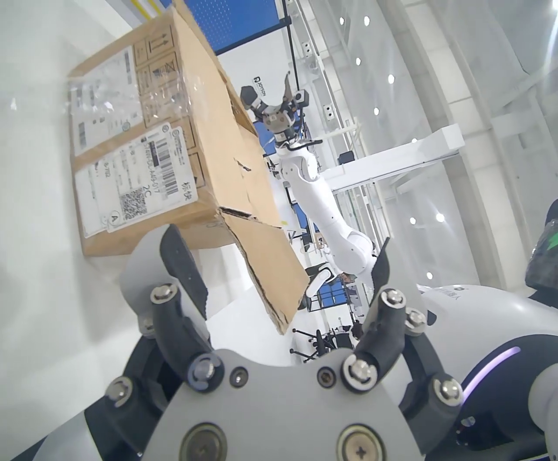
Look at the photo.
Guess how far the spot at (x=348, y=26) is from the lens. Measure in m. 5.49
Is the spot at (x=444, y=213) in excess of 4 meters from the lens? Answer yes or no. yes
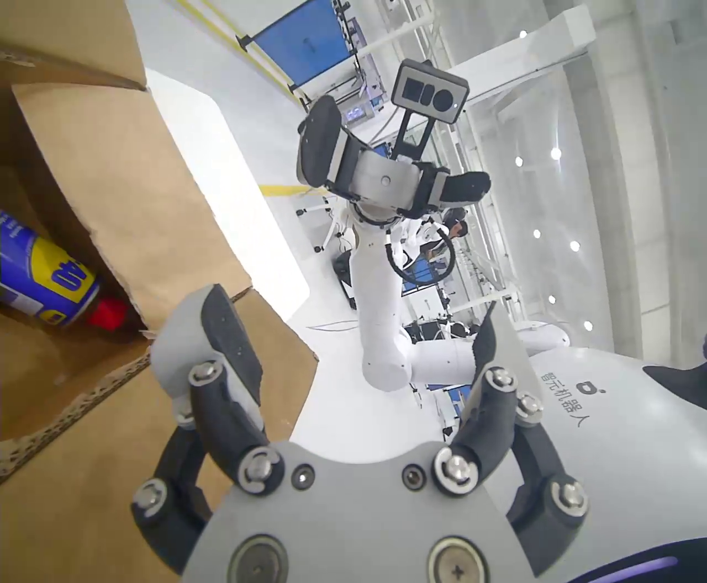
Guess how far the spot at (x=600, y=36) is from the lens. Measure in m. 2.99
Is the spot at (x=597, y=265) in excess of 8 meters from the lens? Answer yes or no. no
